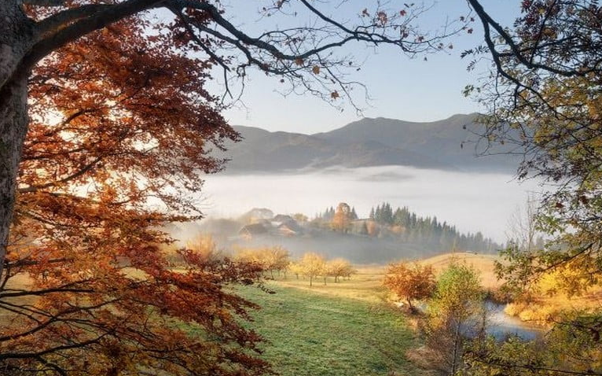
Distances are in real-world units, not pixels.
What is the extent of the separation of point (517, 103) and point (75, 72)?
596 cm

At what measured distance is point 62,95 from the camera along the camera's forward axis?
5282 millimetres

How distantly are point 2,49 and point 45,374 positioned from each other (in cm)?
692

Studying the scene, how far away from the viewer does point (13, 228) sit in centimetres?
555

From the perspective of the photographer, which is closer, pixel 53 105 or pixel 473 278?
pixel 53 105

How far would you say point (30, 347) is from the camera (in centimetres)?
611

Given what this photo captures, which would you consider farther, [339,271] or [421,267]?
[339,271]

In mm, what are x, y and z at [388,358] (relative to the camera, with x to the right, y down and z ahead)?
(5198, 10391, 20991)

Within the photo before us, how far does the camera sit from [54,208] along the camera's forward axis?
5.36 m

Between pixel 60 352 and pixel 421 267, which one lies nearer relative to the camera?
pixel 60 352

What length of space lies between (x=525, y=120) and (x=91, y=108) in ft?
20.2

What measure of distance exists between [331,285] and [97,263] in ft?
150

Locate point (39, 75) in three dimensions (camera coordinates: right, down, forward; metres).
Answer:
(-3.67, -1.53, 4.98)

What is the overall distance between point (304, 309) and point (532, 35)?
26997 millimetres

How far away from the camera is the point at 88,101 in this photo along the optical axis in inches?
210

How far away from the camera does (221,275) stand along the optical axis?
6.34 meters

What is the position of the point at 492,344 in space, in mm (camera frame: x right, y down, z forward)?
(3508, 2949, 6606)

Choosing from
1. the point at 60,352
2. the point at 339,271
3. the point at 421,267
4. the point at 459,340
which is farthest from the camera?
the point at 339,271

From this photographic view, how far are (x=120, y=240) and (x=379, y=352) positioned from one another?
19982 millimetres

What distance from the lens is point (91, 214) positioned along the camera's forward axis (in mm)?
5510

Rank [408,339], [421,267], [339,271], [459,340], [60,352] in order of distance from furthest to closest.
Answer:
[339,271] > [421,267] > [408,339] > [459,340] > [60,352]

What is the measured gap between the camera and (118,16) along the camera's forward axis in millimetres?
2734

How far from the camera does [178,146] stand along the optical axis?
6150 millimetres
